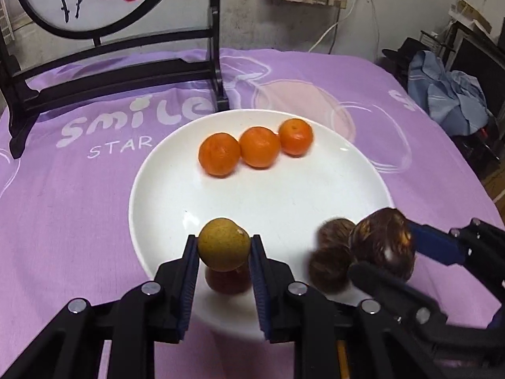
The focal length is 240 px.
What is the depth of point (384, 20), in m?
0.815
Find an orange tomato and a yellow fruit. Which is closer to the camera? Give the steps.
Orange tomato: pixel (295, 132), depth ≈ 26.1 cm
Yellow fruit: pixel (223, 243), depth ≈ 10.5 cm
Comparison: 10.5 < 26.1
Closer to the camera: yellow fruit
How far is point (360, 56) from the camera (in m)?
0.981
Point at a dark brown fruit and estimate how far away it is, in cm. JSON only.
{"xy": [381, 239], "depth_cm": 10.1}
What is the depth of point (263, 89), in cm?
36.4
